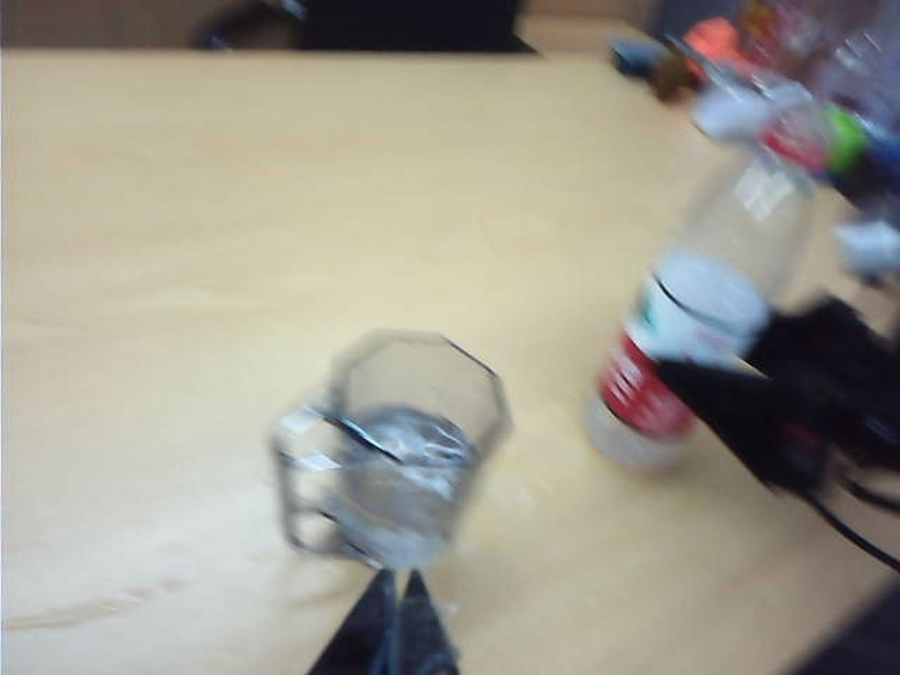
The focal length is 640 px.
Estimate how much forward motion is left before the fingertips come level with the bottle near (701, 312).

9.7 in.

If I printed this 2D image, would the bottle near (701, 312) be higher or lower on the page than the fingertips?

Higher.

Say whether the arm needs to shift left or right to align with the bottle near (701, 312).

Right.

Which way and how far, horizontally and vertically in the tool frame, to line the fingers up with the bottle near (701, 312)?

Right: 5.4 in, down: 3.0 in.

